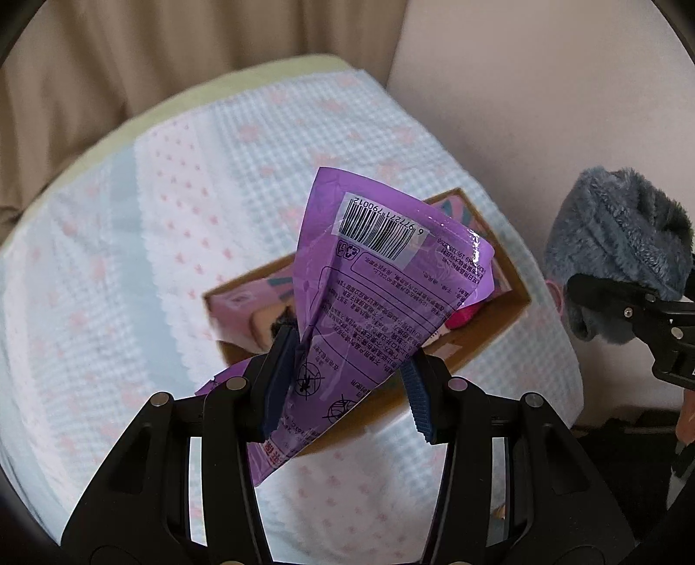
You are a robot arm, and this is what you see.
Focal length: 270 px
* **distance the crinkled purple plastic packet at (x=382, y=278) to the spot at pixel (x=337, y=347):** 3.2 centimetres.
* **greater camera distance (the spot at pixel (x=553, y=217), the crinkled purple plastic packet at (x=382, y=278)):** The spot at pixel (x=553, y=217).
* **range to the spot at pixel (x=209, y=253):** 36.3 centimetres.
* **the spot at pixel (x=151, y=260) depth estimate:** 34.6 centimetres.
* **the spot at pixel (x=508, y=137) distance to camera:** 43.2 centimetres.
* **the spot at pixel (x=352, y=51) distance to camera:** 53.0 centimetres.
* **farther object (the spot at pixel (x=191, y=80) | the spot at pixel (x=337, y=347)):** The spot at pixel (x=191, y=80).
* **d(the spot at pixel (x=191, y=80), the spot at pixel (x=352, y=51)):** 42.0 centimetres.
